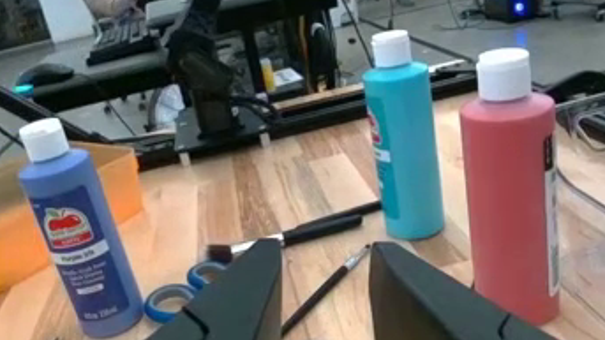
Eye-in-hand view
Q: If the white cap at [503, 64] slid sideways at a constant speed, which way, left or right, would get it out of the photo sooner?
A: right
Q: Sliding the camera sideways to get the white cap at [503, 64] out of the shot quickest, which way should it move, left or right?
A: left
